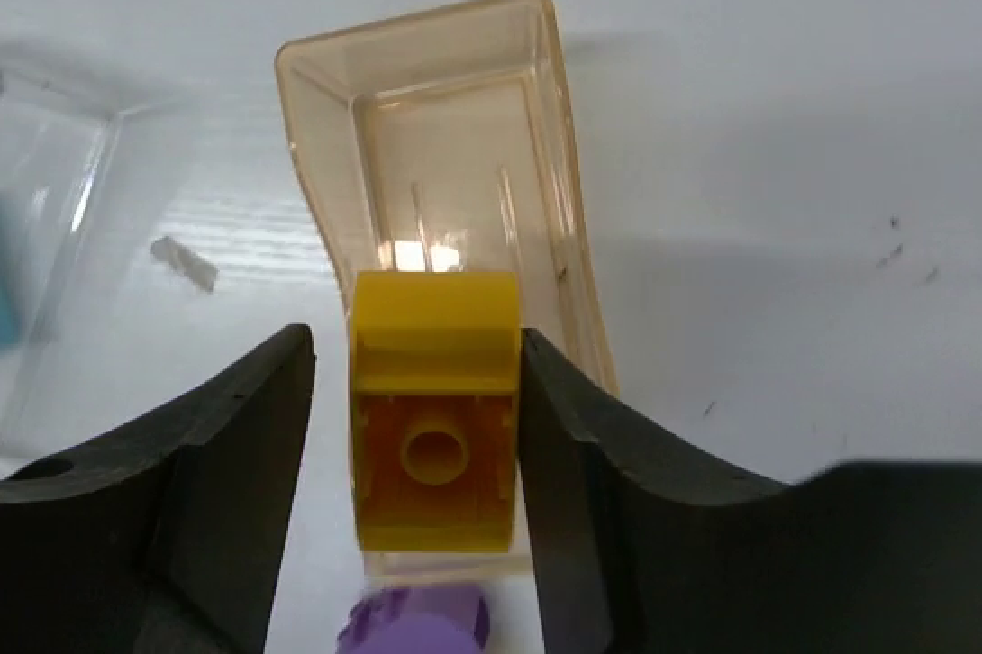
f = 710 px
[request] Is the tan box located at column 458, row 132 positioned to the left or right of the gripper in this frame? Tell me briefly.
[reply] Right.
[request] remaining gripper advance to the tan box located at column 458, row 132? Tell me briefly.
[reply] Around 0.119 metres to go.
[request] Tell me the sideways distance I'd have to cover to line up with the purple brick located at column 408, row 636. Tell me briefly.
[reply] Just about 0.004 metres to the left.
